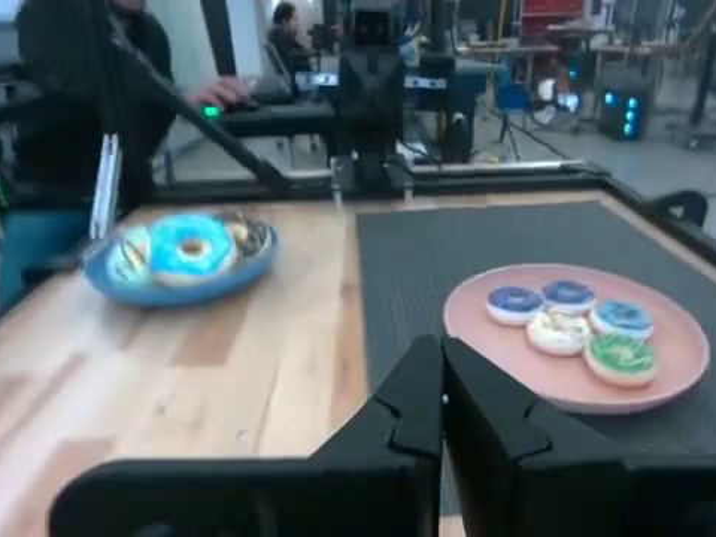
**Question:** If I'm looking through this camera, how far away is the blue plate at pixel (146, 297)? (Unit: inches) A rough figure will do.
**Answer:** 17 in

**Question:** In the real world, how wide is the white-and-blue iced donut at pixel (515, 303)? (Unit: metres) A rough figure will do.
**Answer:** 0.05 m

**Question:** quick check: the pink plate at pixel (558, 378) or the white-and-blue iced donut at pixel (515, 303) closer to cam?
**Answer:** The pink plate

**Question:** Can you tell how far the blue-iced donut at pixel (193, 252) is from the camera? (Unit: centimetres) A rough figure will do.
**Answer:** 46 cm

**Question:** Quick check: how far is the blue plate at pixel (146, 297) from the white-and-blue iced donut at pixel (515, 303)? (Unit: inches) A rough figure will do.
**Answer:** 13 in

